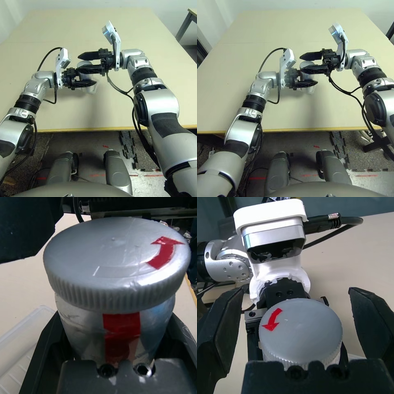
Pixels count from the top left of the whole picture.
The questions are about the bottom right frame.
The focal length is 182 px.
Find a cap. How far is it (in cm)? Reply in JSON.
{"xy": [300, 329], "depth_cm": 10.1}
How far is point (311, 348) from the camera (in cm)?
9.2
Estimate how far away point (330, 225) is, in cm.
15.6
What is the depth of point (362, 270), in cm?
41.2
